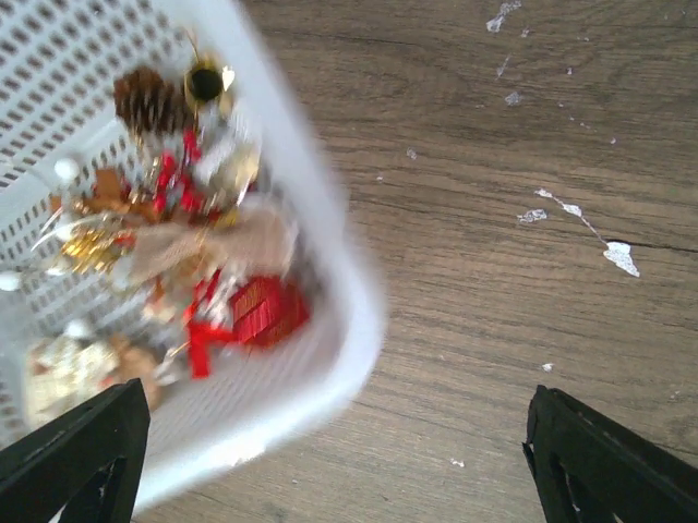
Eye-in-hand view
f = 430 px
Report the distance the red foil gift box near (267, 307) lies ahead of the fingertips along the gripper's heading.
12.3 centimetres from the fingertips.
Report the distance the white basket near (63, 49) lies ahead of the fingertips along the gripper's heading.
20.4 centimetres from the fingertips.
Give the two-axis move, ignoring depth, that centers the gripper on the white basket near (63, 49).
Slide 17.1 centimetres left and 8.0 centimetres up.
Is the red foil gift box near (267, 307) sitting left or right of the fingertips?
For the red foil gift box near (267, 307), it's left.
